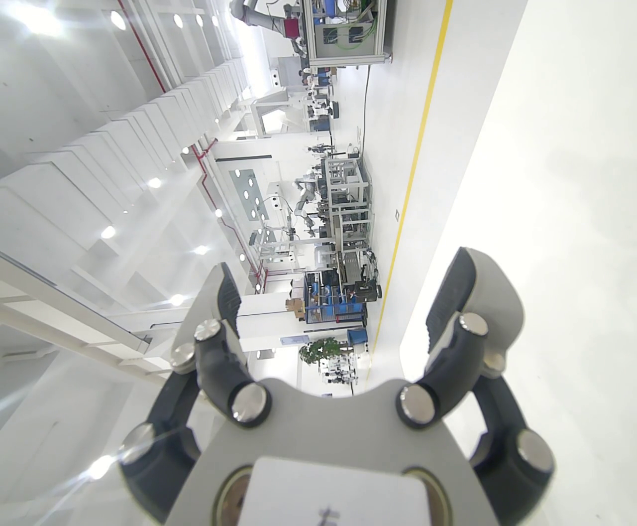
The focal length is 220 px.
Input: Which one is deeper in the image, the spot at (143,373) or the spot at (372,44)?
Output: spot at (143,373)
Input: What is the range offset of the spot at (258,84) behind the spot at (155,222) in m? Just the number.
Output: 1.58
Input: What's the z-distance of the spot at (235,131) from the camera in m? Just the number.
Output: 5.83
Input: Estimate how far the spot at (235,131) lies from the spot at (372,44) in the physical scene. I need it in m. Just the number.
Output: 4.71
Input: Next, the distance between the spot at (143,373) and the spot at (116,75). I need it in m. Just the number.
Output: 5.53
